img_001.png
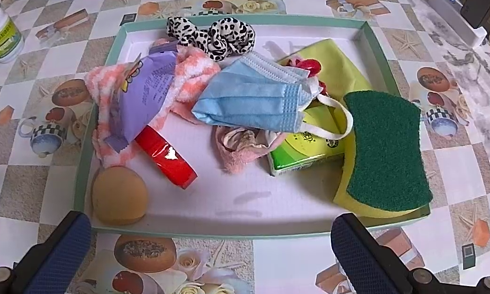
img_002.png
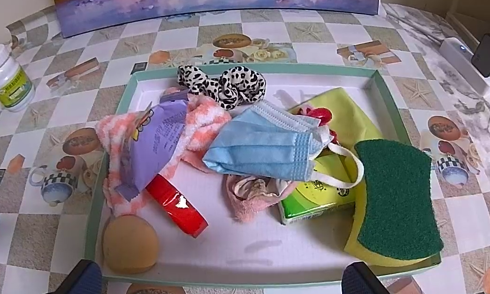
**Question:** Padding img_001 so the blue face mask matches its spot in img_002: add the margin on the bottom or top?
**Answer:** top

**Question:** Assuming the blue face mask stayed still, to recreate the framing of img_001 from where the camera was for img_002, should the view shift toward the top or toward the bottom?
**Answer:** toward the bottom

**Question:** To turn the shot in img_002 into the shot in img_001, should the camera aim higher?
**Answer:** no

